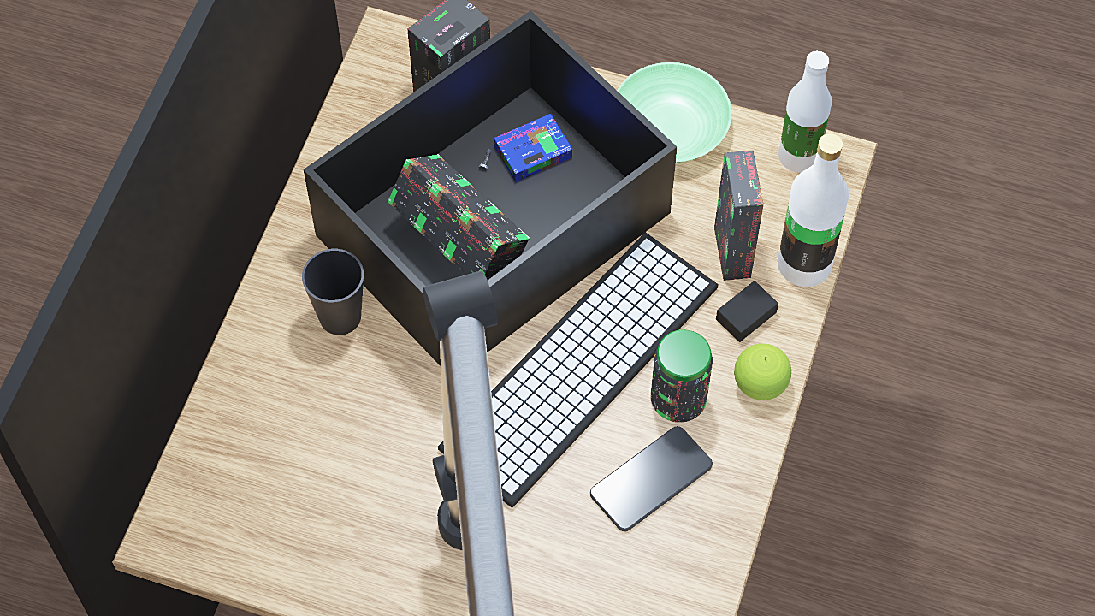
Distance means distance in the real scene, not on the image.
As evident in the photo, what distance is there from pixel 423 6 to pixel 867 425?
120.8cm

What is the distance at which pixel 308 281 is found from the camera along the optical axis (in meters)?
2.777

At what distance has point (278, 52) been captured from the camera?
2951 millimetres

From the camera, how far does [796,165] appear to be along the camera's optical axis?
2953mm

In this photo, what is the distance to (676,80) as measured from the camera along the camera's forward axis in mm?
3016

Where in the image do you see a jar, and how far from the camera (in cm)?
(681, 376), 266.1 cm

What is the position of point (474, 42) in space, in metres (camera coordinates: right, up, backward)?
(-0.102, 0.372, -2.915)

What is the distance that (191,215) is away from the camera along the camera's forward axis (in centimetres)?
278.3

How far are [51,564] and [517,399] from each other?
1.116m

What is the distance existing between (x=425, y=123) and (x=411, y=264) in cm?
19.7

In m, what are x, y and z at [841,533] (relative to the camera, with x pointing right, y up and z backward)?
(0.498, -0.382, -3.524)

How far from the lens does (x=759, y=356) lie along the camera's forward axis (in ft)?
9.008

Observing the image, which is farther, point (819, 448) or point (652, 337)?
point (819, 448)

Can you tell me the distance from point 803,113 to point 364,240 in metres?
0.626

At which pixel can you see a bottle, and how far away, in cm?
(806, 115), 284.5 cm

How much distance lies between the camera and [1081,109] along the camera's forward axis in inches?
155.28

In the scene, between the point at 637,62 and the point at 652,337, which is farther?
the point at 637,62

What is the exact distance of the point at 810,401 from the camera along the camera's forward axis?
364.5 centimetres
